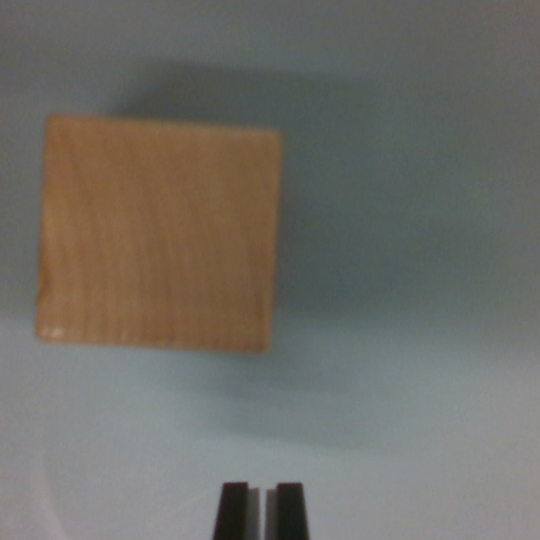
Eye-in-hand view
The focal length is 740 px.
What would you say the width of the light wooden cube located at <159, 234> is?
4.3 cm

In this picture, how far from the camera is the light wooden cube located at <159, 234>?
13.7 cm

